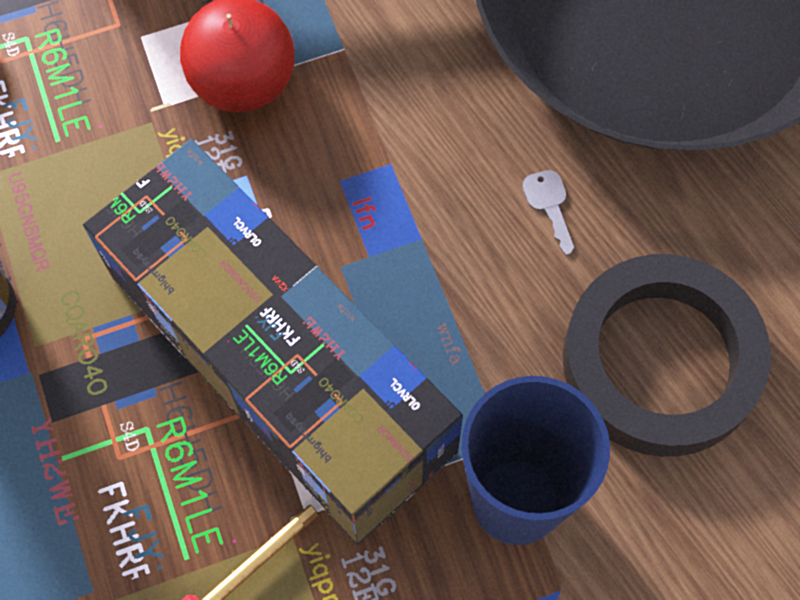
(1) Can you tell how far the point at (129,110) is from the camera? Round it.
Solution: 31 in.
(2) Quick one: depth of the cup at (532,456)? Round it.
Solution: 28 in.
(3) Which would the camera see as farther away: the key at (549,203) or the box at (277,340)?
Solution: The key.
